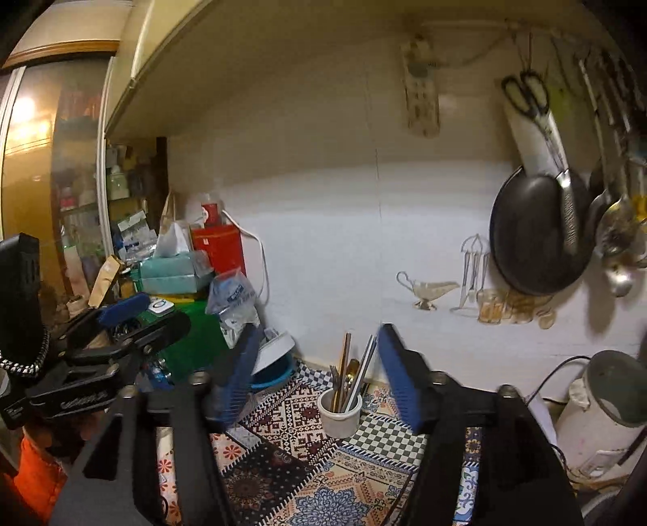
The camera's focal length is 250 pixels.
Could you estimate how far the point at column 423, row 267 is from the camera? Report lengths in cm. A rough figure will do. 47 centimeters
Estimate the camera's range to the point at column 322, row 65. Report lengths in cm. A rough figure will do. 44 centimeters
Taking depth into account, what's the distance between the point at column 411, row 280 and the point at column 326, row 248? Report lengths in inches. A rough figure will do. 8 inches
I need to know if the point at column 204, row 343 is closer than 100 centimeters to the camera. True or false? True
